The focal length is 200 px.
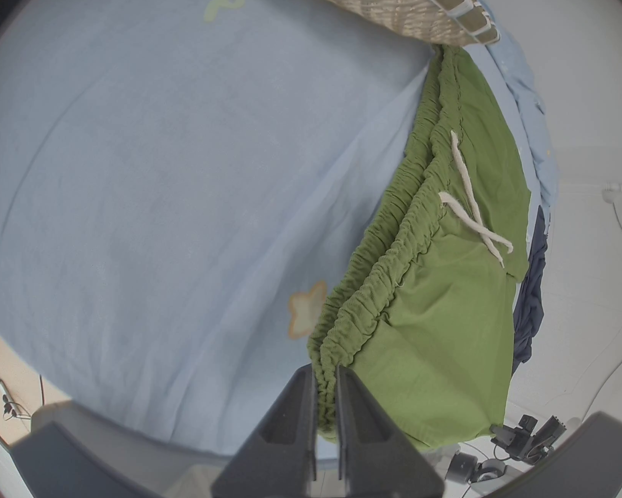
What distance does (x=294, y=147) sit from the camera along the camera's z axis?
0.105m

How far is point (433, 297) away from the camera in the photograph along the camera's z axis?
0.126 m

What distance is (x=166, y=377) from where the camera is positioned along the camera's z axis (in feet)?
0.271

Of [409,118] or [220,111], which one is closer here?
[220,111]

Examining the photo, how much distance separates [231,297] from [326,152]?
9.8 cm

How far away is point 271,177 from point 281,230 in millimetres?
28

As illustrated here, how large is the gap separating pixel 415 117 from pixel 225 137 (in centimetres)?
14.6

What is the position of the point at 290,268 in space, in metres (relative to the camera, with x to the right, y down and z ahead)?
(-0.011, 0.010, 0.109)

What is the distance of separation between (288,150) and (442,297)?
14.7 centimetres

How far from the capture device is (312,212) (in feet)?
0.368

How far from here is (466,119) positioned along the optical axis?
139mm

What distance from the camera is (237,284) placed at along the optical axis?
97 mm

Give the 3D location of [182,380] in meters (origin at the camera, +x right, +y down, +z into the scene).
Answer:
(-0.074, 0.072, 0.086)

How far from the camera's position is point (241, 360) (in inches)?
3.96

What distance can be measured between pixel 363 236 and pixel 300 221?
0.045 metres

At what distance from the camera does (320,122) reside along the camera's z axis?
11.0 cm

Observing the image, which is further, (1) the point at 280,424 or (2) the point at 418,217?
(2) the point at 418,217

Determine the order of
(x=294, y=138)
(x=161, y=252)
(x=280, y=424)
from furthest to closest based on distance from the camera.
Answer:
(x=294, y=138)
(x=161, y=252)
(x=280, y=424)

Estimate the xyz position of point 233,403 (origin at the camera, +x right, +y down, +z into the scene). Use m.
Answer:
(-0.051, 0.095, 0.098)

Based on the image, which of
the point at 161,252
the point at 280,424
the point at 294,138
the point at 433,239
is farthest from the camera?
the point at 433,239

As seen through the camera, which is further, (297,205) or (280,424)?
(297,205)

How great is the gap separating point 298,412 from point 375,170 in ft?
0.466

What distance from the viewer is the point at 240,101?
9.1 centimetres
